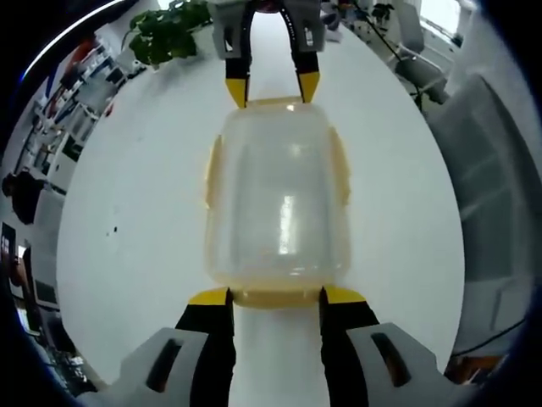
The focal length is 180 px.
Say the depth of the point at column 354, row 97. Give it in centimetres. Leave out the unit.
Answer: 25.7
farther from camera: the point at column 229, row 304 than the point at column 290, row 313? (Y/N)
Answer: N
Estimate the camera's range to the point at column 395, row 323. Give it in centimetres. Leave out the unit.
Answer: 14.2
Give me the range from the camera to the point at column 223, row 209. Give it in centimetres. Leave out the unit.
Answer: 20.5
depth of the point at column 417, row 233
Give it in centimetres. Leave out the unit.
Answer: 17.3
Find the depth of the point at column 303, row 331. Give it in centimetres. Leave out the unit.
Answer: 15.7
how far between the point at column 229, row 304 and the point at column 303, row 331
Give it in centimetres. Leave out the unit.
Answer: 12.2
